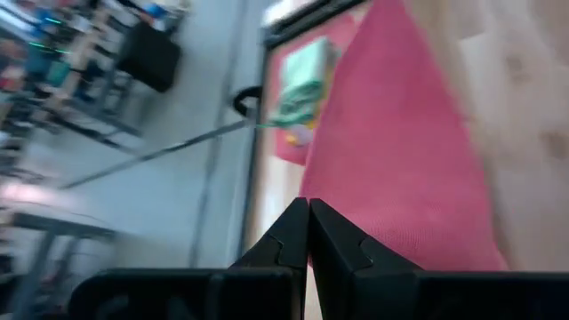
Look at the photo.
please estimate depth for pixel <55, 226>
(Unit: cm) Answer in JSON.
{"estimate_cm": 255.9}
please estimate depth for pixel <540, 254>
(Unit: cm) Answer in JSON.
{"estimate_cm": 30.0}
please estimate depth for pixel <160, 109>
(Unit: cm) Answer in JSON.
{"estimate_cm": 334.8}
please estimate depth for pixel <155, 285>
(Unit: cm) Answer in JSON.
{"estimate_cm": 3.4}
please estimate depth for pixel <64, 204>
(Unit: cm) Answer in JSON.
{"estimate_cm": 390.3}
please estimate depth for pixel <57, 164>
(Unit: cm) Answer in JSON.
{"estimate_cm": 441.6}
